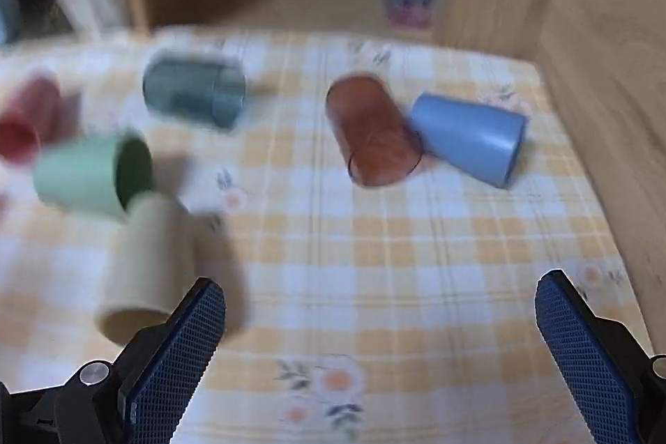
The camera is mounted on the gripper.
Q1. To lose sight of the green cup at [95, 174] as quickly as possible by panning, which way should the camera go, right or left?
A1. right

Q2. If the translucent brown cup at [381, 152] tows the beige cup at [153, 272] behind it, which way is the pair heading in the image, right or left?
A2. right

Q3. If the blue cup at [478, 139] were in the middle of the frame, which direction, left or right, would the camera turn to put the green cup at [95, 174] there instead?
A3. left

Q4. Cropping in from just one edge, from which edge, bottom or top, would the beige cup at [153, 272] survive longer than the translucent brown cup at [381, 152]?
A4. top

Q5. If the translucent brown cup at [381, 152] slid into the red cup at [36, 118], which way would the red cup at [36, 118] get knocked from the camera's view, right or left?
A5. left

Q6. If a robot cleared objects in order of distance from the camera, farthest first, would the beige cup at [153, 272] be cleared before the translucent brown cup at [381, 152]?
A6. no

